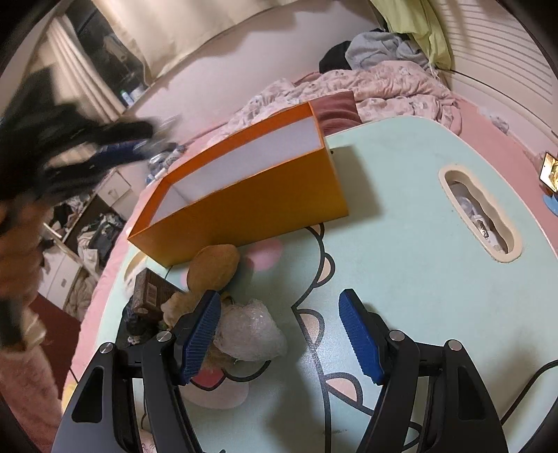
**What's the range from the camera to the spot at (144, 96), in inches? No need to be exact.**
41 in.

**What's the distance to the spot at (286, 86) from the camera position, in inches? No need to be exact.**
37 in.

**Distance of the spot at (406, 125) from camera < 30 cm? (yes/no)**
Yes.

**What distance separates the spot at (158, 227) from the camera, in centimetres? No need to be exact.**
19 cm.

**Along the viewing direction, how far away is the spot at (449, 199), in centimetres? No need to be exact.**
12 cm.

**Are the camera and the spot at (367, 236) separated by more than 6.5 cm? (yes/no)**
Yes.

